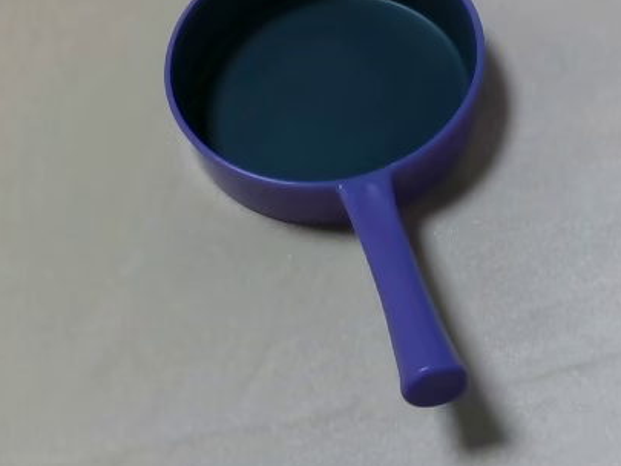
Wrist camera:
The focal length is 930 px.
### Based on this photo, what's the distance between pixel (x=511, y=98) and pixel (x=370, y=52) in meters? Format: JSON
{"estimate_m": 0.072}

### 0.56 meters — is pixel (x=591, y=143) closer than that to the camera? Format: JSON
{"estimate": true}

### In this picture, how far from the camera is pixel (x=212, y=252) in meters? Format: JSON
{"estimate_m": 0.415}

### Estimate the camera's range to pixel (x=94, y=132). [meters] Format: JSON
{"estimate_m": 0.457}

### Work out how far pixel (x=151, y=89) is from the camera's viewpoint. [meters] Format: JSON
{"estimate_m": 0.466}

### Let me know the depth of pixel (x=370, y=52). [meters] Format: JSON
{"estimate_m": 0.456}

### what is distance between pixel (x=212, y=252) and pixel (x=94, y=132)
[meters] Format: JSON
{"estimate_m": 0.095}

